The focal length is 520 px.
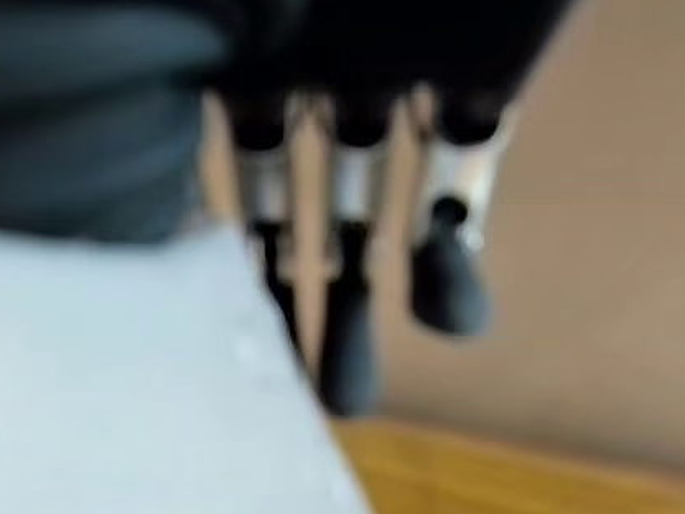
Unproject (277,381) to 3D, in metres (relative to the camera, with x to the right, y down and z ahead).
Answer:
(-0.012, 0.024, 0.096)

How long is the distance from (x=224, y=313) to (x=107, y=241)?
29 mm

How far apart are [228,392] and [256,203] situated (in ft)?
0.15

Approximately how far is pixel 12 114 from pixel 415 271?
7.8 centimetres

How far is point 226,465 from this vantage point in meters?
0.09

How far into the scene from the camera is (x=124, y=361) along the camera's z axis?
0.08 meters

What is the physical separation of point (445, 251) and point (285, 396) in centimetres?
4.4

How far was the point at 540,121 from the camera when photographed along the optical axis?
1.151ft

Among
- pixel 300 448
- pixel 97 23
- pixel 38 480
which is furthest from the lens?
pixel 300 448

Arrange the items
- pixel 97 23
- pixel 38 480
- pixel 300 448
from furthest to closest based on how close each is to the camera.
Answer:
pixel 300 448 → pixel 38 480 → pixel 97 23

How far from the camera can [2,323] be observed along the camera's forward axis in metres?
0.07

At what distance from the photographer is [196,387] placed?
0.286 ft

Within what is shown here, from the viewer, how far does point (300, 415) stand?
10.1 centimetres

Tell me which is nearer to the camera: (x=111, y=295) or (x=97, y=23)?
(x=97, y=23)

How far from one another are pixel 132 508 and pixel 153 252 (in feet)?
0.14

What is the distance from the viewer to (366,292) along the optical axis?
0.13 metres

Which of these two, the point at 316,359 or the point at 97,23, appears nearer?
the point at 97,23

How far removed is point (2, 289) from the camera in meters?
0.07

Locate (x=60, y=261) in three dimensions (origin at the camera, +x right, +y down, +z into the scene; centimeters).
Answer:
(-3.5, 0.1, 6.4)

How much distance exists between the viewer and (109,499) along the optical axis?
0.251 ft

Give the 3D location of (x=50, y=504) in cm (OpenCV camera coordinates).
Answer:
(-4.4, 3.7, 7.2)

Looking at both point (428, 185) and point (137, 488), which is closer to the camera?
point (137, 488)

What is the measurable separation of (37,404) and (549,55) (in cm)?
35.1
